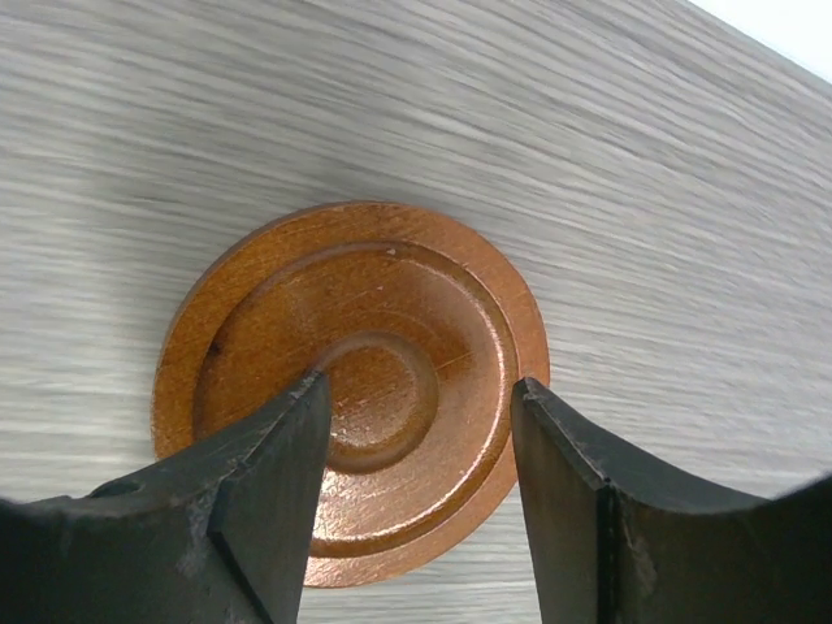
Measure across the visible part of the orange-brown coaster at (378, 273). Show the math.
Physical span ≈ 10.4 cm
Edge pixels: (217, 260), (499, 502)
Span in the image = sqrt((499 - 217)^2 + (502 - 260)^2) = 372 px
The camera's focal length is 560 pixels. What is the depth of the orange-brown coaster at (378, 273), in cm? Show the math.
Distance = focal length * physical span / span in the image = 560 * 10.4 / 372 = 15.7 cm
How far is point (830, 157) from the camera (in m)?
0.211
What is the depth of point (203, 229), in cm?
13.6
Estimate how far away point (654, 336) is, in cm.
19.9
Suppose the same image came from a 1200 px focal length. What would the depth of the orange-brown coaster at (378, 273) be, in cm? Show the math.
Distance = focal length * physical span / span in the image = 1200 * 10.4 / 372 = 33.5 cm
